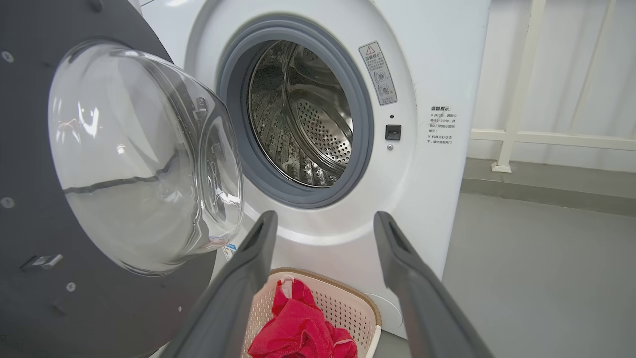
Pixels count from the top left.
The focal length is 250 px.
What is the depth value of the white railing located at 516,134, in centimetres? 102.6 centimetres.
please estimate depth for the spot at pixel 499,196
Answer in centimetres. 105.2 centimetres.
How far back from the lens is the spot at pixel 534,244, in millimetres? 793 millimetres.
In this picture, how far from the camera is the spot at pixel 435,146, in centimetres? 32.5 centimetres.
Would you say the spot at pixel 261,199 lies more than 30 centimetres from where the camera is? Yes.
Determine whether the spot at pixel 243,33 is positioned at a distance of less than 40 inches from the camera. Yes.
